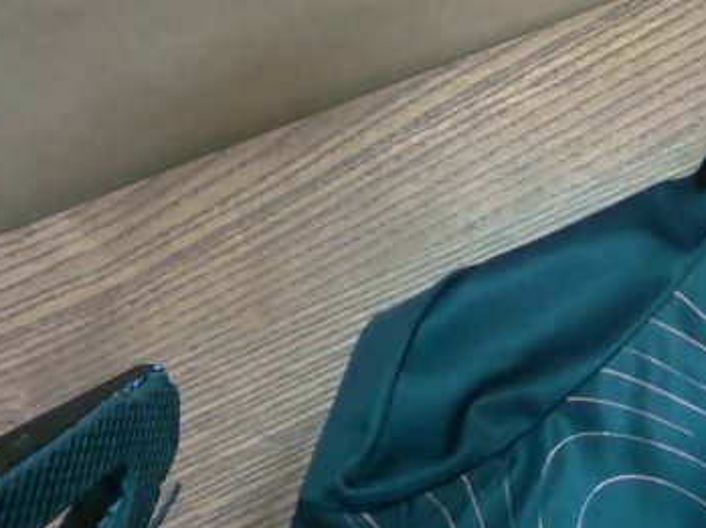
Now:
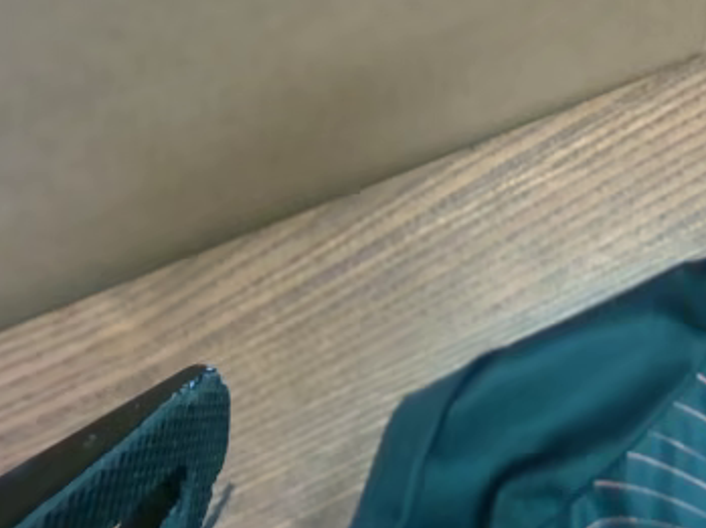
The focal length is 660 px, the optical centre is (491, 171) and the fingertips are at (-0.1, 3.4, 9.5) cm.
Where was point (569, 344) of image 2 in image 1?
[544, 263]
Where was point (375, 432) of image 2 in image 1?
[344, 350]
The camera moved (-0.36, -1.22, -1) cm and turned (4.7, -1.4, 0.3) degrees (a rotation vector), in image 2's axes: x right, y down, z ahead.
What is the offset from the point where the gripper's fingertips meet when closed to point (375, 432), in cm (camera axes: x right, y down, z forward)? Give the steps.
Match in image 1: (344, 350)
Lens distortion: small
Corrected for the turn = (344, 350) rotated by (-4.7, 1.4, -0.3) degrees = (358, 409)
Shift in y = 409 - 432 = -23 px
Pixels from centre = 409 - 171 = 238 px
Depth = (focal length * move down - pixels from centre * move ahead) / shift = (660 * (-1.22) - 238 * (-1)) / (-23) = (-805.2 - (-238)) / (-23) = -567.2 / (-23) = 24.7 cm
Right of the camera = (x - centre x) * depth / focal length = (375 - 491) * 24.7 / 660 = -4.3 cm
Down from the camera = (y - centre y) * depth / focal length = (432 - 171) * 24.7 / 660 = 9.8 cm
Offset = (right, down, depth) - fingertips = (-4.3, 9.8, 24.7) - (-0.1, 3.4, 9.5) = (-4.2, 6.4, 15.2) cm
Between the fingers? no
